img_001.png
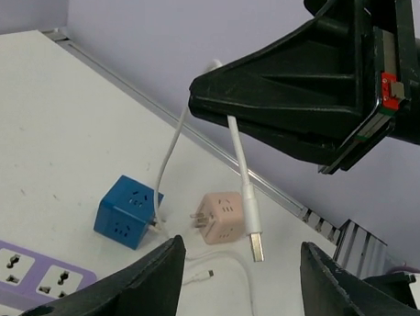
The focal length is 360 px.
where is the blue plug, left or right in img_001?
Left.
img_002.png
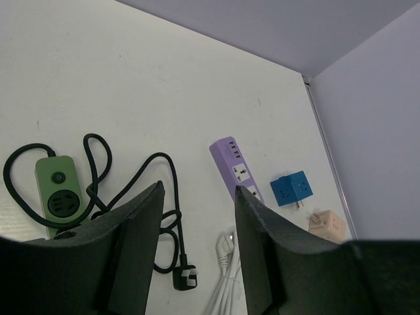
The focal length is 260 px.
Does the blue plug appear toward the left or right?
Right.
